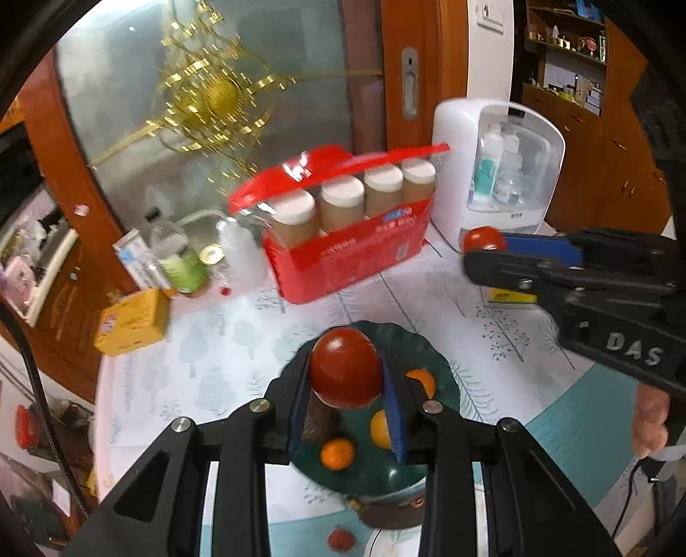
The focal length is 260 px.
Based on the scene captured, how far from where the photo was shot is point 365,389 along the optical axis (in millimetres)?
105

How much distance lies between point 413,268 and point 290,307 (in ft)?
0.762

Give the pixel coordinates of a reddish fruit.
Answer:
[341, 540]

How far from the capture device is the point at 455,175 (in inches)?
14.93

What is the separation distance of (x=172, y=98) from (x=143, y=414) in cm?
54.2

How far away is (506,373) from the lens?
327 mm

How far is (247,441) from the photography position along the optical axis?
6.2cm

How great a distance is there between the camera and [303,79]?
35.3 centimetres

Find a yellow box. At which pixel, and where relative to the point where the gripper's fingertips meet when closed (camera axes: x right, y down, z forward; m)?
(133, 321), offset (-0.398, 0.026, 0.257)

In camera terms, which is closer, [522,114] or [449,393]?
[449,393]

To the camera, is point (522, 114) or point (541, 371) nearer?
point (541, 371)

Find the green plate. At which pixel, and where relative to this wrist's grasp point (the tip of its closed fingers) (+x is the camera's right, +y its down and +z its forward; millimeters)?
(446, 377), offset (140, 81, 187)

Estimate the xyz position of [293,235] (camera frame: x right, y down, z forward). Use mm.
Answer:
(-59, -67, 312)

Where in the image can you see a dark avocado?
(320,422)

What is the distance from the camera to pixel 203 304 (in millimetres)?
462

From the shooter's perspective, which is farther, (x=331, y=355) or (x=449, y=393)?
(x=449, y=393)

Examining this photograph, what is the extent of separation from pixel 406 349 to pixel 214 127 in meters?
0.488

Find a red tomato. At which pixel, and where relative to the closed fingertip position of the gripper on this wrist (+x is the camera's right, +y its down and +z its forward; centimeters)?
(345, 369), offset (0.2, -0.3, -2.7)

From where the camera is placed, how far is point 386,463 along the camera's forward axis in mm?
269

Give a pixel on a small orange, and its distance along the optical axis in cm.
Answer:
(338, 453), 25.6 cm

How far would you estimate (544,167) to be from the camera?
35.3 cm

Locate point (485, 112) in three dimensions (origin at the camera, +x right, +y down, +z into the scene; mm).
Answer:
(270, -334, 357)

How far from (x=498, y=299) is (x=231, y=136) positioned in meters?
0.543
